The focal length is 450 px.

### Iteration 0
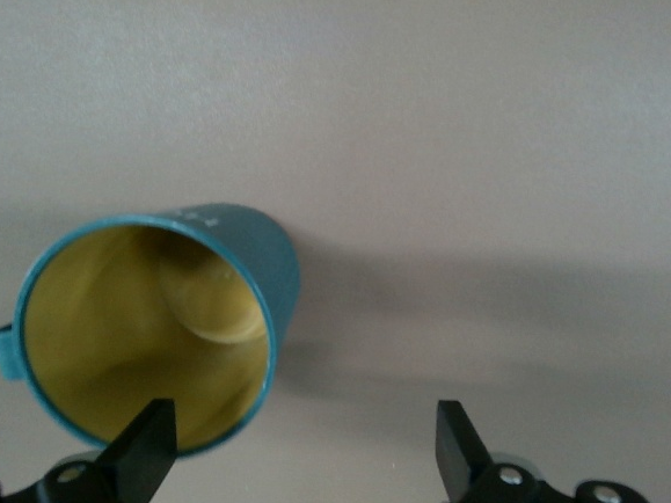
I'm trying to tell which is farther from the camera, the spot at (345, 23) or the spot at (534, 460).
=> The spot at (534, 460).
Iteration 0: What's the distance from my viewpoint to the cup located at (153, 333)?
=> 220 millimeters.

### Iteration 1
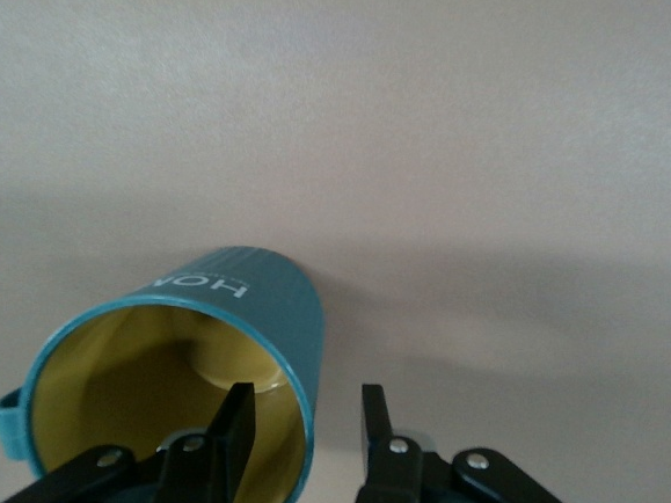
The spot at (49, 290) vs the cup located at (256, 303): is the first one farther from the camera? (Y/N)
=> Y.
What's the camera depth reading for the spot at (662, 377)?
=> 215 millimeters.
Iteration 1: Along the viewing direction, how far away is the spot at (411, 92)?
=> 196 millimeters.

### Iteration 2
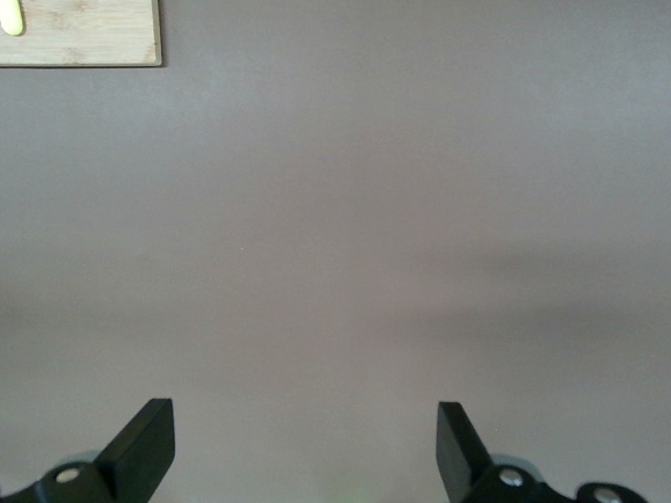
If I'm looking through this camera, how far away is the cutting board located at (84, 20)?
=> 508 millimeters.
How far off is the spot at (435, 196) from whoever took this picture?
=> 549 millimeters.
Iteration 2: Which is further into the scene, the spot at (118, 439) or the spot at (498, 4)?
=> The spot at (498, 4).
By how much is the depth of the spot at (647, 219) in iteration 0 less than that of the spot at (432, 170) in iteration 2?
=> 322 millimeters.
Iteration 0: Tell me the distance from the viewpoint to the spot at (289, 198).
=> 226 millimeters.
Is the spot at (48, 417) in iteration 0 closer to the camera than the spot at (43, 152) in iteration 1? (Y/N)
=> N.
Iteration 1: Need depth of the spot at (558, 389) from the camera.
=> 219 millimeters.
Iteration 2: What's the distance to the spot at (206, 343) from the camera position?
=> 607 millimeters.
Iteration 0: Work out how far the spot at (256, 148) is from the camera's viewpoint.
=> 222 millimeters.
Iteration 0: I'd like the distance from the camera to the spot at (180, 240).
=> 232 millimeters.
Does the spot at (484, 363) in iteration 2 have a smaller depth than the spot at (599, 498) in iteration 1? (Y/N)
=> N.
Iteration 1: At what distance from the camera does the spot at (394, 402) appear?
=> 223 millimeters.
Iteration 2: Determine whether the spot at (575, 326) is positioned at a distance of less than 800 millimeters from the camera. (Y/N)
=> Y.
